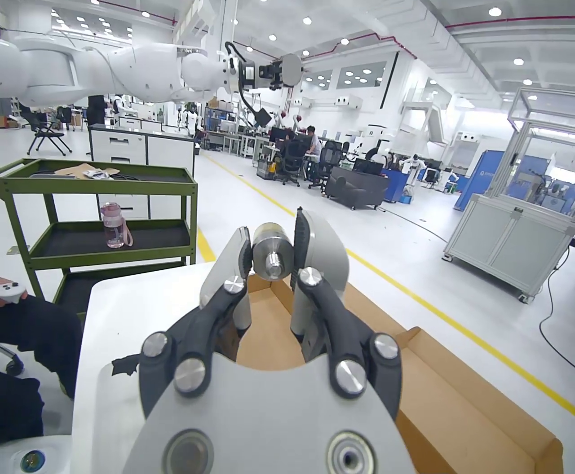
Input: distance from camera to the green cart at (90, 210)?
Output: Looks like 1.96 m.
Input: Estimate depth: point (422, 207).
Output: Estimated at 4.07 m.
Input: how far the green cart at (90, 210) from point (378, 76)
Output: Approximately 6.90 m.
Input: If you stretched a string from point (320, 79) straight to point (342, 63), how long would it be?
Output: They're about 0.70 m apart.
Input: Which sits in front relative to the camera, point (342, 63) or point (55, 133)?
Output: Looks like point (55, 133).
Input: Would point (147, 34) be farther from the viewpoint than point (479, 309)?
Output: Yes.
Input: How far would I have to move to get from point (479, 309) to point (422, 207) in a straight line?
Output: My estimate is 3.00 m.
